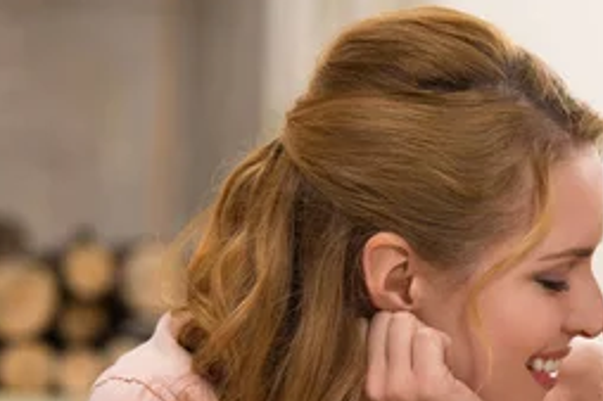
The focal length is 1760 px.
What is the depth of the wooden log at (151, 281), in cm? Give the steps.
Opposite edges: (150, 239), (150, 322)
True size ≈ 18.4 cm
Size in the image = 322 - 239 = 83 px
Depth = focal length · true size / size in the image = 1760 · 18.4 / 83 = 390.2 cm
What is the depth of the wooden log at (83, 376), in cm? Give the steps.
Opposite edges: (56, 365), (107, 365)
True size ≈ 10.9 cm
Size in the image = 107 - 56 = 51 px
Depth = focal length · true size / size in the image = 1760 · 10.9 / 51 = 376.2 cm
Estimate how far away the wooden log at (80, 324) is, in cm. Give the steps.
Opposite edges: (55, 324), (111, 324)
True size ≈ 12.5 cm
Size in the image = 111 - 55 = 56 px
Depth = focal length · true size / size in the image = 1760 · 12.5 / 56 = 392.9 cm
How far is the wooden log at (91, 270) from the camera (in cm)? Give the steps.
Opposite edges: (88, 232), (88, 301)
True size ≈ 15.2 cm
Size in the image = 301 - 232 = 69 px
Depth = focal length · true size / size in the image = 1760 · 15.2 / 69 = 387.7 cm
